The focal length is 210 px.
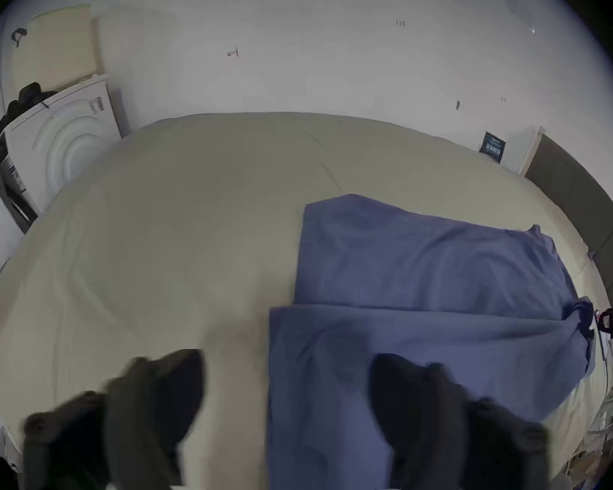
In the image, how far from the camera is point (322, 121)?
63.6 centimetres

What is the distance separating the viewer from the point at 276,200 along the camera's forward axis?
0.281 metres

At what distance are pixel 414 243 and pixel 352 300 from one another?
0.366 feet

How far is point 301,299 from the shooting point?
18.1cm

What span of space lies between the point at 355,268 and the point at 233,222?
15.1 centimetres

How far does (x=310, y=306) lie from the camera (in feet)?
0.571

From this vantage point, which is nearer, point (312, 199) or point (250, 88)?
point (312, 199)

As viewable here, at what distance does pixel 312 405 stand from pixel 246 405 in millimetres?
48

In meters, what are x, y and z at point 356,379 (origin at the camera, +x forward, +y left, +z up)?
(0.135, -0.039, -0.099)

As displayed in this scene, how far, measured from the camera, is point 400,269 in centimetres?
20.7

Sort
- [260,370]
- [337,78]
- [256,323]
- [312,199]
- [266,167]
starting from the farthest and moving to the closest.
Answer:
[337,78] → [266,167] → [312,199] → [256,323] → [260,370]

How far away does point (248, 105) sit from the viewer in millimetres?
762

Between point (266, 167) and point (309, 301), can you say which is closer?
point (309, 301)

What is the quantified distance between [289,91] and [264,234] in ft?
2.577

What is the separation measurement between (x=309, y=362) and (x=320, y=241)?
0.123 m

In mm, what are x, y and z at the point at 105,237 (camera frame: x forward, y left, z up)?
(219, 292, 19)

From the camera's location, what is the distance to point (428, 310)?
178mm

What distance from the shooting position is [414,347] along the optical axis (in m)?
0.156

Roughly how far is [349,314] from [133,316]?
0.205 metres

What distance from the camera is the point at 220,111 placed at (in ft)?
2.528

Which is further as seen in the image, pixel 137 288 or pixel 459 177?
pixel 459 177

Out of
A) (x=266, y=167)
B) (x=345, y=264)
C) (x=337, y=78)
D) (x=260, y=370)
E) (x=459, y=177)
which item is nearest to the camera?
(x=260, y=370)

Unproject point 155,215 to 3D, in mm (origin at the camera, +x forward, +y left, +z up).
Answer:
(253, 215, 47)
